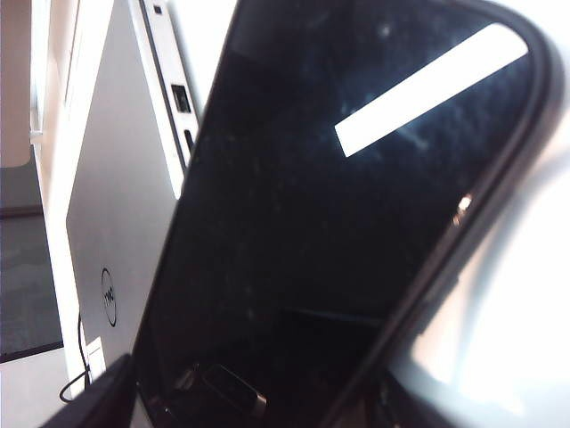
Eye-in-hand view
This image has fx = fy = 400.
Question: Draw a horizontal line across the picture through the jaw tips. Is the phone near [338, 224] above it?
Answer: Yes.

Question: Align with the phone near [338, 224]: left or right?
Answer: Right for the phone near [338, 224].

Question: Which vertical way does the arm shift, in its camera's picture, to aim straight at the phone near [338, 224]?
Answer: Go up.

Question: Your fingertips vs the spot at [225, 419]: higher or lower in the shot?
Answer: In the shot, the fingertips appear higher than the spot at [225, 419].

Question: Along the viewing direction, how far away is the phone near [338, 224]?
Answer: About 8.7 centimeters.

